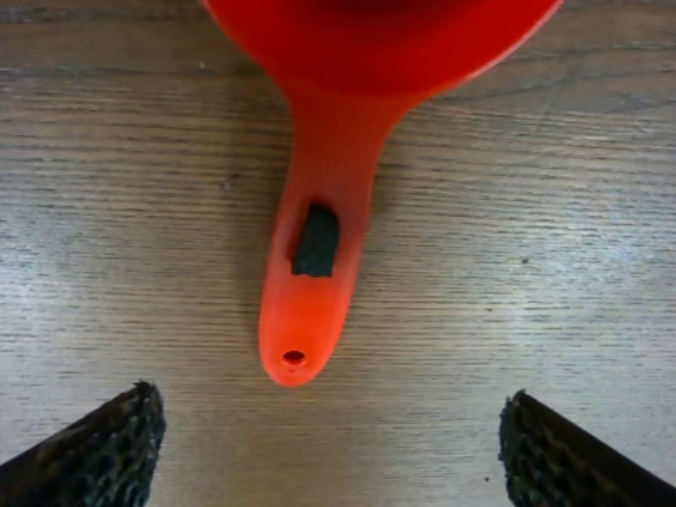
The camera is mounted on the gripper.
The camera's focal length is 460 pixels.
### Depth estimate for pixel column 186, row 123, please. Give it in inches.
approx. 3.9 inches

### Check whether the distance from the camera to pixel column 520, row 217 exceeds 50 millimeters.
yep

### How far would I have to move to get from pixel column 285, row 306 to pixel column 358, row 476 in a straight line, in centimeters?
approx. 10.0 centimeters

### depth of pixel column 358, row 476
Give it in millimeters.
approx. 174 millimeters

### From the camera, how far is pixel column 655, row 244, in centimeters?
approx. 12.3 centimeters

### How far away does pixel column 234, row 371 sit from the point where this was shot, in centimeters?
approx. 14.0 centimeters

